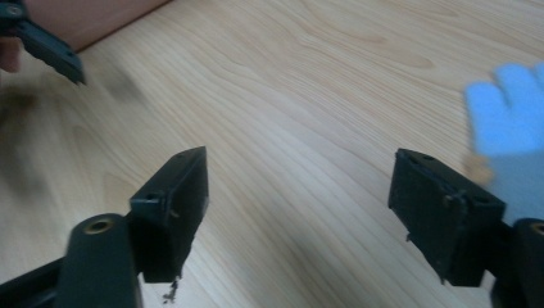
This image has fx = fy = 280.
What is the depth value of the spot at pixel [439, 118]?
0.180 metres
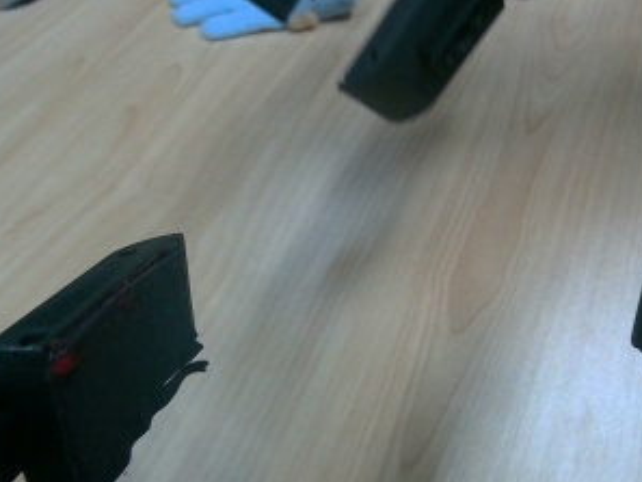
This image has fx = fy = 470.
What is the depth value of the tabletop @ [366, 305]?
0.211 metres
